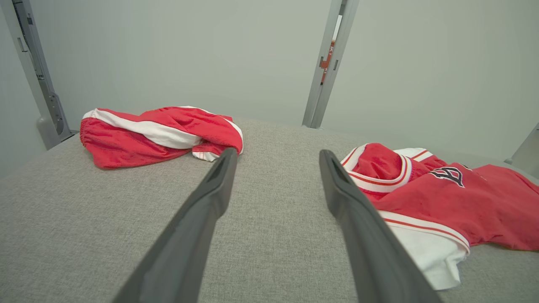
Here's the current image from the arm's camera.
1. Is the garment near x=128, y=140 less than 5.9 cm wide from edge to edge? Write 1 for yes and 0 for no.
0
2. Is the garment near x=128, y=140 located up or down from the grey cushion near x=86, y=215, as seen in the picture?
up
